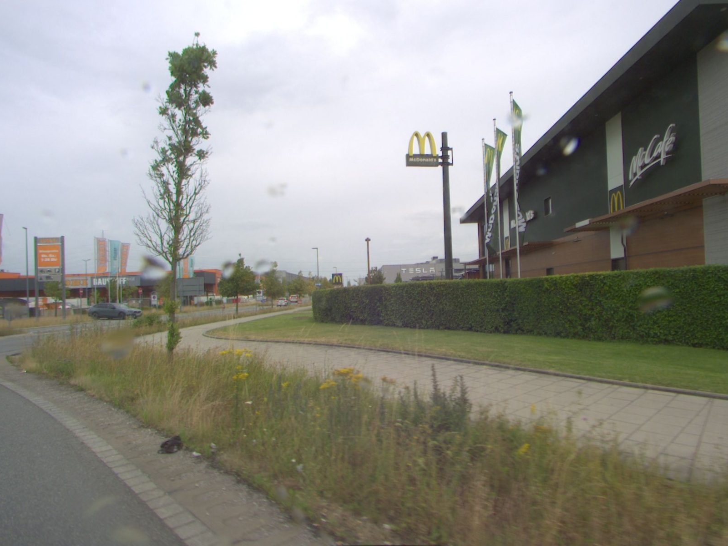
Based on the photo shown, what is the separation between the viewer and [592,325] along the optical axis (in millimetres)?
10655

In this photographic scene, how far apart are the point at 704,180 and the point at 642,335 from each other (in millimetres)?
8049

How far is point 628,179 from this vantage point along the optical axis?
1914 cm

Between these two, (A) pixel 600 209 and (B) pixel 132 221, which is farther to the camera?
(A) pixel 600 209

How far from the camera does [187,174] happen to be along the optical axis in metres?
8.20

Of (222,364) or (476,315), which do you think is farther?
(476,315)

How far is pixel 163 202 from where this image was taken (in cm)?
805

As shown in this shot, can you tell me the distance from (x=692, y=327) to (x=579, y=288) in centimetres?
254

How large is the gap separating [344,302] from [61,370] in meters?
11.3

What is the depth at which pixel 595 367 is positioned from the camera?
295 inches

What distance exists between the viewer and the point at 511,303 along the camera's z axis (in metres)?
12.6

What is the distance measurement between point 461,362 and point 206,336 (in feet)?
35.1

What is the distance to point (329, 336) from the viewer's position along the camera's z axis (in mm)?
13494

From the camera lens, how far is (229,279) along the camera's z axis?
3836cm

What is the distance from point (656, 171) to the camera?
1696 centimetres

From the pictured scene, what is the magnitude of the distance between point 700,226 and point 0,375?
19719mm

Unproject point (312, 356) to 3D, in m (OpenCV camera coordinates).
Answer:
(-1.14, 1.82, 10.04)

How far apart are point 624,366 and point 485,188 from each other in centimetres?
2100

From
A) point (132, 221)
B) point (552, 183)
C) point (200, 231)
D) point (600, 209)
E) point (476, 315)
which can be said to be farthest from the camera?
point (552, 183)

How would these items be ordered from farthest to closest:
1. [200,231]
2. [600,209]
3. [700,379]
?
1. [600,209]
2. [200,231]
3. [700,379]

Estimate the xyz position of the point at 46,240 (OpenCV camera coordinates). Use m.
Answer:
(-27.68, -2.67, 40.40)

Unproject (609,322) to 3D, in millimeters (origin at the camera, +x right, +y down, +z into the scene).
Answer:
(5883, 1134, 10387)

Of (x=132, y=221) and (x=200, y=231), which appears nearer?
(x=132, y=221)
